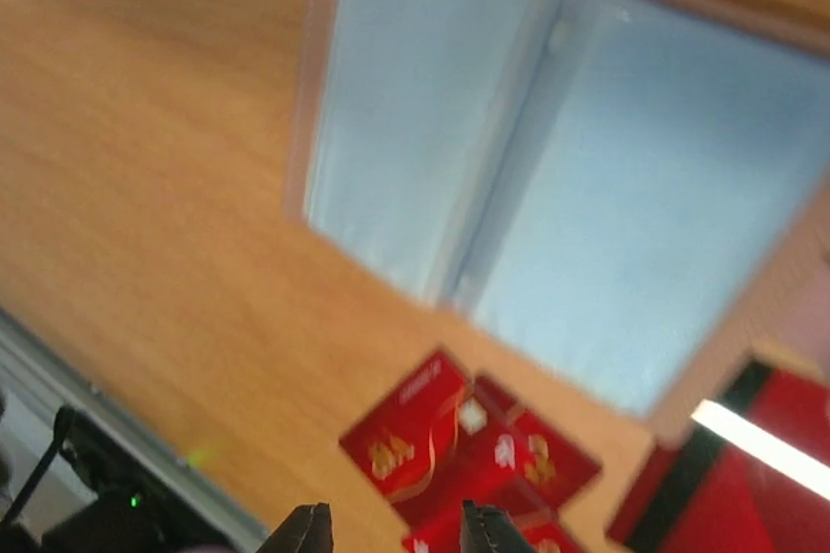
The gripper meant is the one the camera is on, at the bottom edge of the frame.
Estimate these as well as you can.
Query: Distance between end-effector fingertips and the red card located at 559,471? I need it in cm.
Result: 11.5
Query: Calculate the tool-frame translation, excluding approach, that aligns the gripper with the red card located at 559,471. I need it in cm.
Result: right 5.7, down 5.5
